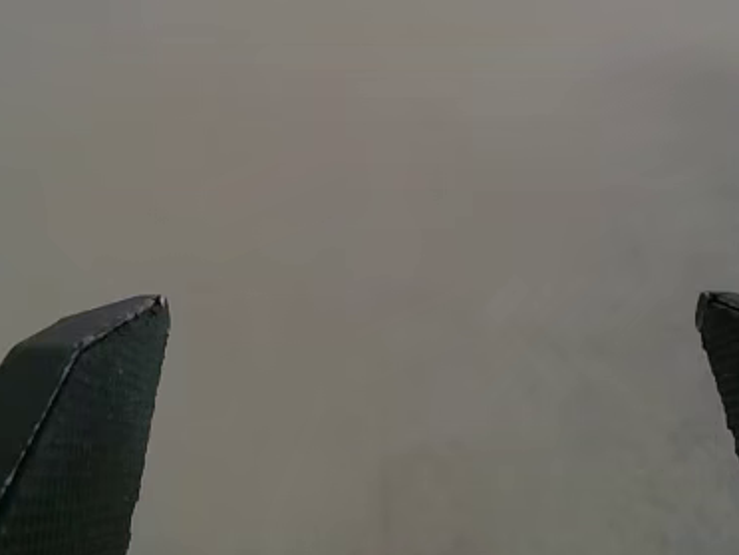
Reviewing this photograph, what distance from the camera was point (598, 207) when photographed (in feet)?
0.925

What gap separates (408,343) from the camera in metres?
0.226

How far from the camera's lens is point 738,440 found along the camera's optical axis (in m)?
0.096

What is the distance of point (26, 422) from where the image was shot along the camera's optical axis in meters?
0.065

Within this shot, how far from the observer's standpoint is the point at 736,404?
9.7 centimetres

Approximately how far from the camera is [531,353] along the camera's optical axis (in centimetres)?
22.6

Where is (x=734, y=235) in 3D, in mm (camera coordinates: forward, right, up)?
(275, 127, 15)

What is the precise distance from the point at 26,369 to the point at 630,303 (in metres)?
0.207

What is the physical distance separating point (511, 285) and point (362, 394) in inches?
2.61

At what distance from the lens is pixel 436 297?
24.2cm

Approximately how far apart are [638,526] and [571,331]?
0.065m

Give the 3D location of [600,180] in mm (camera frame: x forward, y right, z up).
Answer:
(296, 87, 37)

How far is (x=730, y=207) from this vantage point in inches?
11.32

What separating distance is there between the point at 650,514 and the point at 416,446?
57 millimetres

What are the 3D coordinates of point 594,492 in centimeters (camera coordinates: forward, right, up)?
(19.1, 5.4, -5.2)

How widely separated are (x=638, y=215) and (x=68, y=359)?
24.3 centimetres

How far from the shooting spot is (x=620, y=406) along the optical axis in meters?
0.212

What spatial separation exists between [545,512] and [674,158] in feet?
0.591
